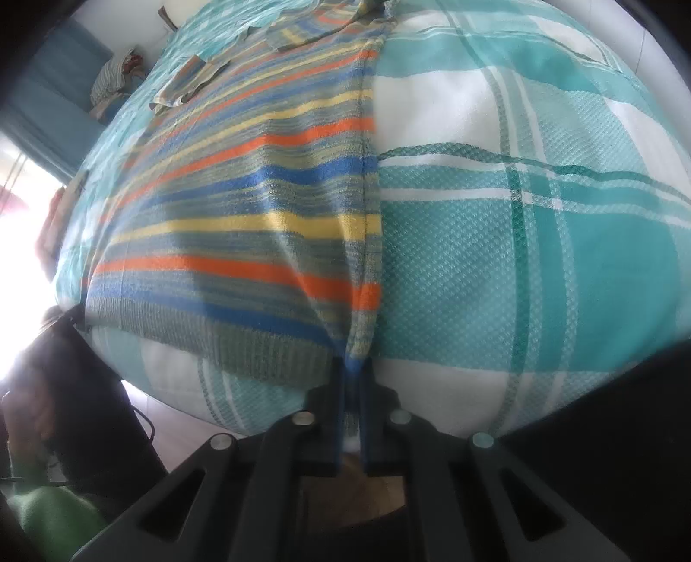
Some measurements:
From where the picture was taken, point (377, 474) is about 6.2 cm away.
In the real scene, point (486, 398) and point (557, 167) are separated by 10.9 cm, point to point.
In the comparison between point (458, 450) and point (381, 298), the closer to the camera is point (458, 450).
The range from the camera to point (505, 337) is 8.5 cm.
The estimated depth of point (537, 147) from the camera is 8.6 cm.
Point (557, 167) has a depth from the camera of 8.2 cm.
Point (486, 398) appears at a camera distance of 9.1 cm.
